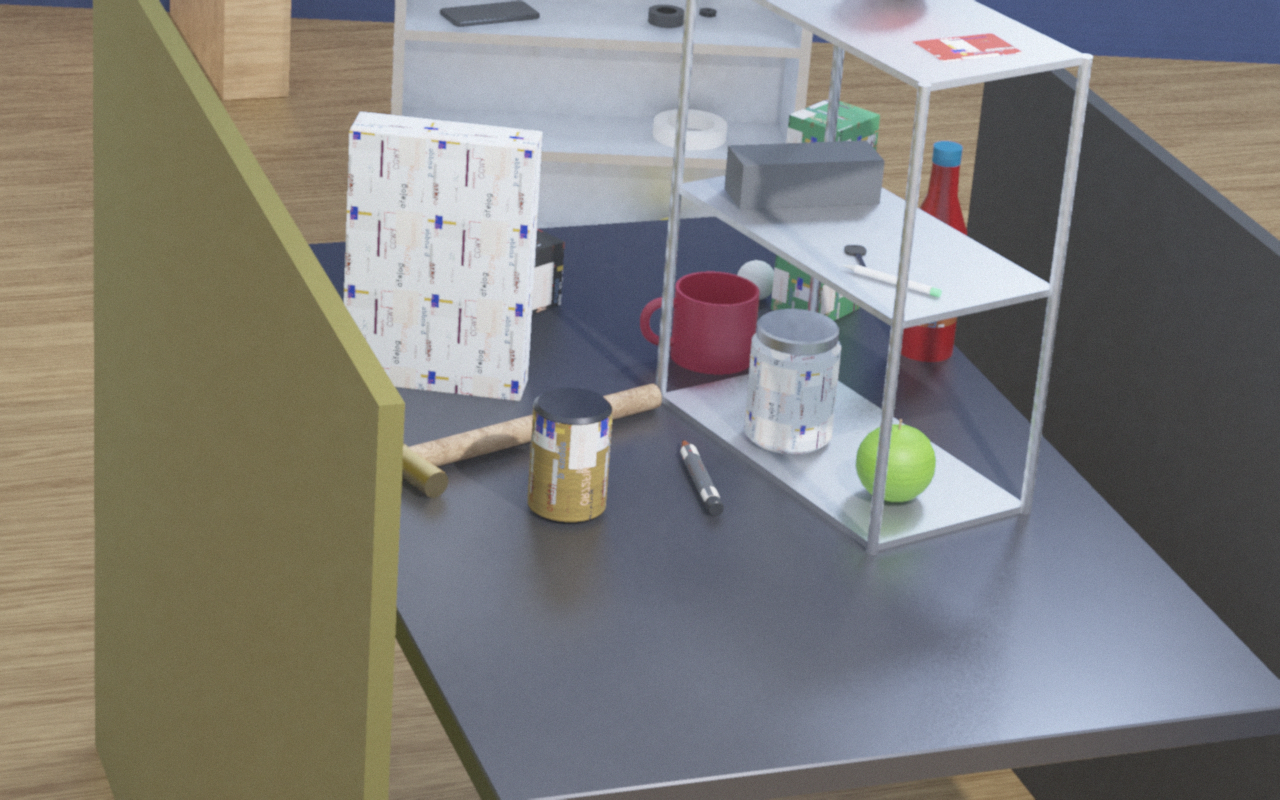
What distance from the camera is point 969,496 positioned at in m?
3.189

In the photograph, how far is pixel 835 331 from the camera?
10.560 ft

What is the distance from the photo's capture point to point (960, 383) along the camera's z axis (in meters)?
3.438

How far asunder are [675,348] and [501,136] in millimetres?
331

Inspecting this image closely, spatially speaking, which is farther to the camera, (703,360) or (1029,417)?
(1029,417)

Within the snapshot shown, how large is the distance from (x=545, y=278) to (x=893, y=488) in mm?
554

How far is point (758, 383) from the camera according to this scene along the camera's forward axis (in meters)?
3.225

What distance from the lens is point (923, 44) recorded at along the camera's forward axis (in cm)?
298.0

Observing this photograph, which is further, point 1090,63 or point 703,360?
point 703,360

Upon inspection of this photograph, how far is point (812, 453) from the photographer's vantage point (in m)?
3.250

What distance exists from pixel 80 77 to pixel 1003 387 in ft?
8.055

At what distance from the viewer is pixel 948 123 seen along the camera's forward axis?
5.901 meters

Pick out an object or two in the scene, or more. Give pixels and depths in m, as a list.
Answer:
- can (569,455): 3.061 m
- key (856,252): 3.118 m

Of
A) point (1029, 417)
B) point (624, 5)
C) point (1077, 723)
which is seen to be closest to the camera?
point (1077, 723)

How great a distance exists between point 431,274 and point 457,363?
98 mm

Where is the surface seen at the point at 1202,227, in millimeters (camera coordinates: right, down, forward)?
(575, -176, 3389)

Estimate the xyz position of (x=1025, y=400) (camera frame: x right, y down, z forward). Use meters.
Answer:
(0.444, 0.001, 3.820)

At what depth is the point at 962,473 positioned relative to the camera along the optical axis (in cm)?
323.3
